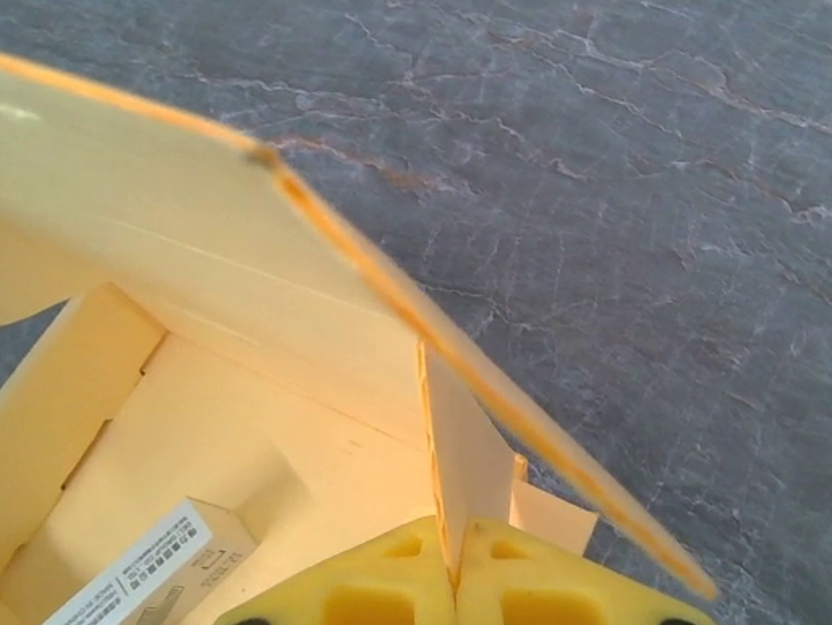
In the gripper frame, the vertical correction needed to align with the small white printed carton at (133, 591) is 7 cm down.
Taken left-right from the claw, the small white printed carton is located 9 cm to the left.
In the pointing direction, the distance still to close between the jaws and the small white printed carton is 5 cm.
